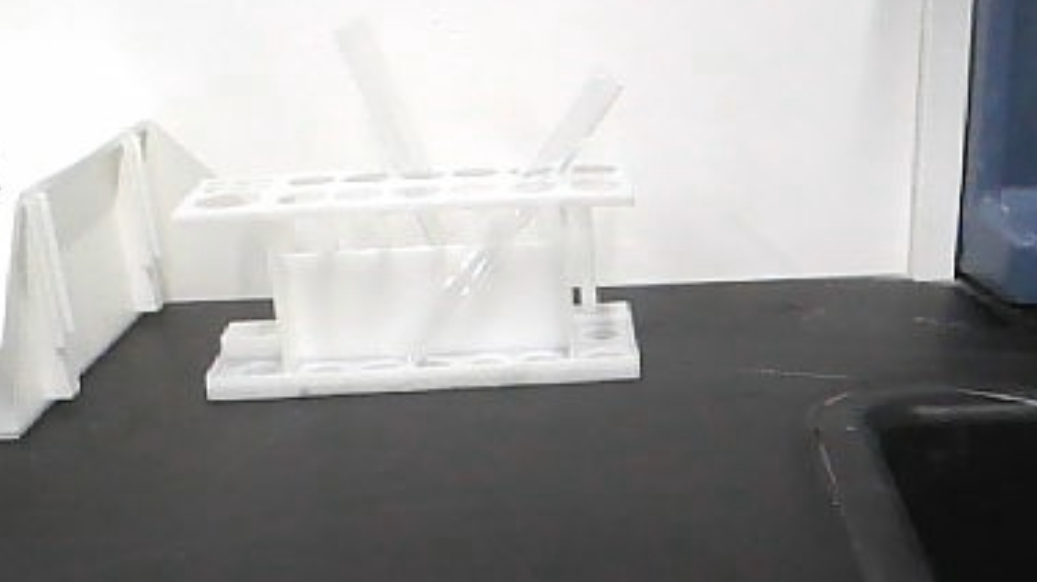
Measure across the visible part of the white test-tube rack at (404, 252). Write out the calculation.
Physical size ≈ 10.7 cm
Endpoints: (402, 176), (410, 391)
Size in pixels = √((410 − 402)² + (391 − 176)²) = 215 px
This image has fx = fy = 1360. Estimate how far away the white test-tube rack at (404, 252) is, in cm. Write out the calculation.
Distance = focal length × physical size ÷ size in pixels = 1360 × 10.7 ÷ 215 = 67.7 cm
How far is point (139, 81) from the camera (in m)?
0.787
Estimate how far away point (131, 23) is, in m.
0.773
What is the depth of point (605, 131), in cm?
80.1
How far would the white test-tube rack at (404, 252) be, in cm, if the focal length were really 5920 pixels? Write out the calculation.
Distance = focal length × physical size ÷ size in pixels = 5920 × 10.7 ÷ 215 = 294.6 cm
